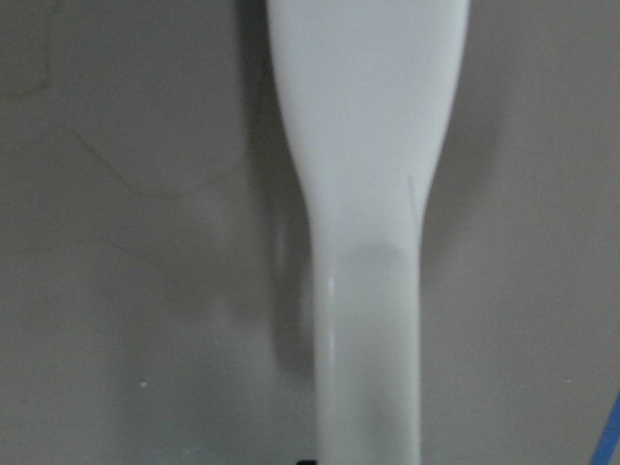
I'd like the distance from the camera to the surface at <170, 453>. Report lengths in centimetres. 20.0 cm
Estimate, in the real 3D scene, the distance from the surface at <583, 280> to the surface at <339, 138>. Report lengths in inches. 5.1 in
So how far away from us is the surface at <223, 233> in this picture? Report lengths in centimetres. 16.5 cm
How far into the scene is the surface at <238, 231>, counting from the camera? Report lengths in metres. 0.166 m
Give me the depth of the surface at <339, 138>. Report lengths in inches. 4.6 in
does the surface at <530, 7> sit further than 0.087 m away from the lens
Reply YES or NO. YES
